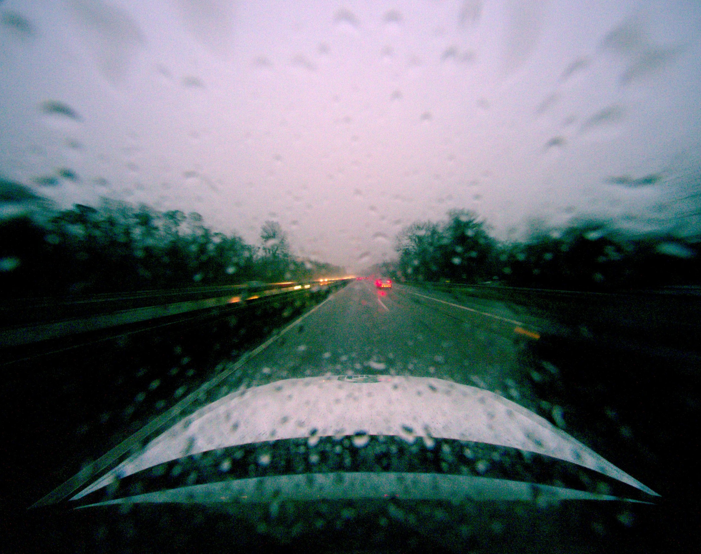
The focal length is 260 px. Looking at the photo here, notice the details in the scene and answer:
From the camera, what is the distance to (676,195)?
42.7 ft

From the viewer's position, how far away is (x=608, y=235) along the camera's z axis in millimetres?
18468

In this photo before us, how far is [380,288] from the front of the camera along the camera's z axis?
31.9m

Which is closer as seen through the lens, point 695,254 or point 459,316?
point 459,316

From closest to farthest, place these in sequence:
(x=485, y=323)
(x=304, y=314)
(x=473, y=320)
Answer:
(x=485, y=323) → (x=473, y=320) → (x=304, y=314)

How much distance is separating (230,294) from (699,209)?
2070 cm

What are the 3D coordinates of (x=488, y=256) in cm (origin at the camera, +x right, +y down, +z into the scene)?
(3579, -496, 7050)

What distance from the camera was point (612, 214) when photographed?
62.0 feet

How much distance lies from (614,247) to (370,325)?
68.8 feet

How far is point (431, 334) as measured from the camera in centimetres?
688

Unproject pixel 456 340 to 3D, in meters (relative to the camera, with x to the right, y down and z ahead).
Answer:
(2.40, 1.52, 6.26)

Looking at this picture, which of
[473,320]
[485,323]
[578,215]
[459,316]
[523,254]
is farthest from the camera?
[523,254]

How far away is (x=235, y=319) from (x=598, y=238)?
24.0m

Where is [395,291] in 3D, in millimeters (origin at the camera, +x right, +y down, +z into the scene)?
(4876, 1885, 31632)

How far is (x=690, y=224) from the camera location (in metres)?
12.7

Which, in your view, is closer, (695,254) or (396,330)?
(396,330)

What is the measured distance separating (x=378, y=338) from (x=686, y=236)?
18383mm

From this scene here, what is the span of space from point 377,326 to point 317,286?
16.8 meters

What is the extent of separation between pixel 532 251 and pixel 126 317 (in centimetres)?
3067

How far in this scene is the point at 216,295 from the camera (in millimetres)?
6882

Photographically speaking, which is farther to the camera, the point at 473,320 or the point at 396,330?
the point at 473,320

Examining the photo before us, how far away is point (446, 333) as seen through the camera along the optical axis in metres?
7.02

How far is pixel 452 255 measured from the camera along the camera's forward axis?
60.7 m
